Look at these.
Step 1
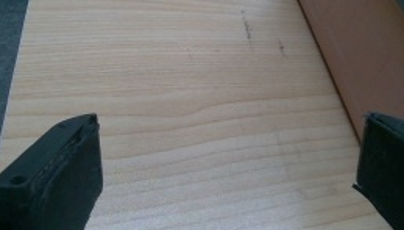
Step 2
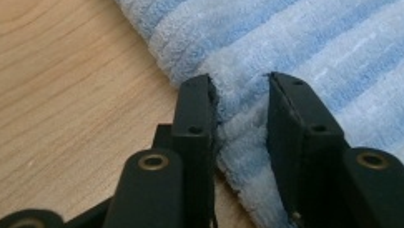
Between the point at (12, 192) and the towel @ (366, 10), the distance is 120 millimetres.
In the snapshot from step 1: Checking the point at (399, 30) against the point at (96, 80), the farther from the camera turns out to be the point at (96, 80).
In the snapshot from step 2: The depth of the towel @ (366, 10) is 115 millimetres.
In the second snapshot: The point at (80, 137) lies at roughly 108 millimetres from the camera.
